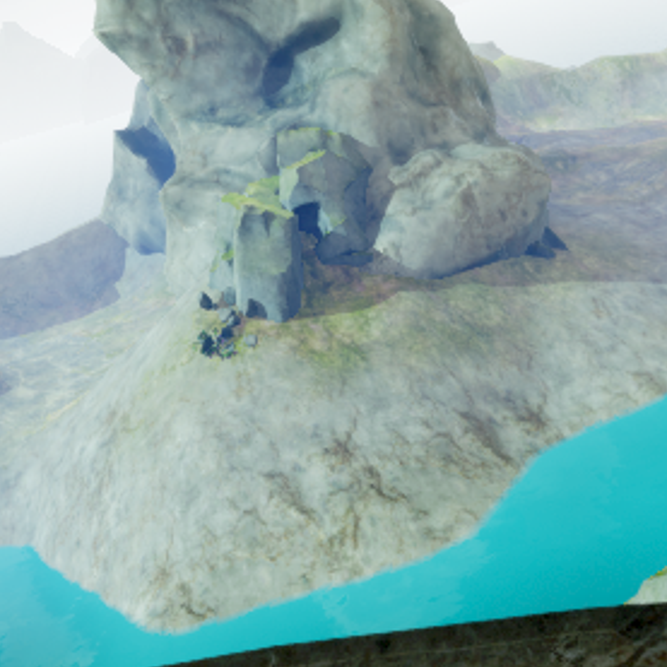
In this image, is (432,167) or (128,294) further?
(128,294)

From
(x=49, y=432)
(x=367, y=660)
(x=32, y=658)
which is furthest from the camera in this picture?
(x=49, y=432)

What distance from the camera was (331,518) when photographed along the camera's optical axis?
1059 inches

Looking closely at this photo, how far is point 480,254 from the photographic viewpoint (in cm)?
3392

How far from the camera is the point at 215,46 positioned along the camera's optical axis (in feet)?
133

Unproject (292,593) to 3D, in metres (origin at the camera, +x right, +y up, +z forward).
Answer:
(-1.43, -8.99, 25.88)

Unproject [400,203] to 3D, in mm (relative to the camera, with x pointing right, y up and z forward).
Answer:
(3051, 5198, 34445)

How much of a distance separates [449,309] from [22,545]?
21.6 metres

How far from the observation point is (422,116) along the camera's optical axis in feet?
123

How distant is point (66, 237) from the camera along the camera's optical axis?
65697 mm

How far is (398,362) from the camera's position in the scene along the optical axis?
30569 millimetres

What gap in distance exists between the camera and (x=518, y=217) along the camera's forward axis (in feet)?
114

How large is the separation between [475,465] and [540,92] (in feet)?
154

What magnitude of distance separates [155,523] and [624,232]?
86.2ft

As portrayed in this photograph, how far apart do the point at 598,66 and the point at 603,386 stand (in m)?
44.7

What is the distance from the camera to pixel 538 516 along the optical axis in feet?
86.0

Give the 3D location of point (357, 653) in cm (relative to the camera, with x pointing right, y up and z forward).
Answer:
(4, -59, 135)

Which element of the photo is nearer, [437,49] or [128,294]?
[437,49]

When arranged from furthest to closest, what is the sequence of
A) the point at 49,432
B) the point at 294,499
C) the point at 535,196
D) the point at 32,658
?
the point at 49,432 → the point at 535,196 → the point at 32,658 → the point at 294,499

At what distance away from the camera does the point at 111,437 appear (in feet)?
108

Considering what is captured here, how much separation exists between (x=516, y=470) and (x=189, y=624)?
1308cm

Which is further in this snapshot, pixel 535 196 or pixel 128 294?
pixel 128 294

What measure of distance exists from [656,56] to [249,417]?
54.8m
